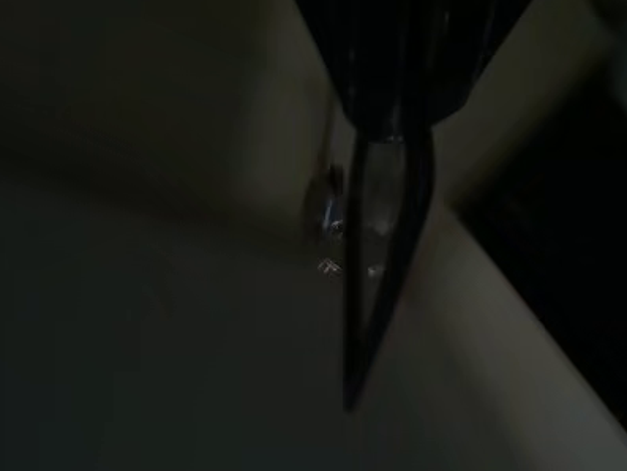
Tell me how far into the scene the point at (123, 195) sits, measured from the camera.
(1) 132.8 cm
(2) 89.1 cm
(2)
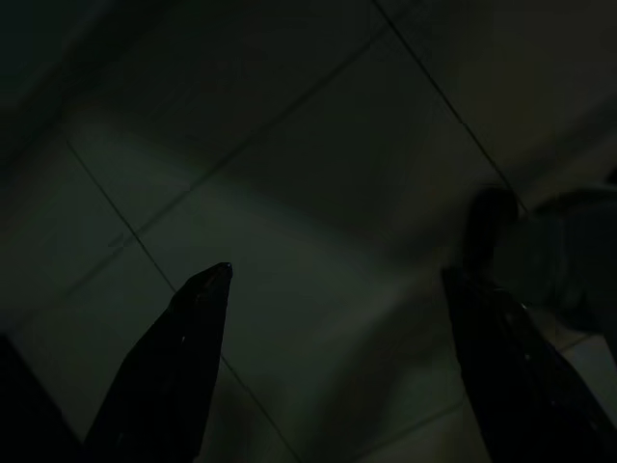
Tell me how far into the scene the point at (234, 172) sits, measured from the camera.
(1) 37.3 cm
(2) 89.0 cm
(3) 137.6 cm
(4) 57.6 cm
(4)
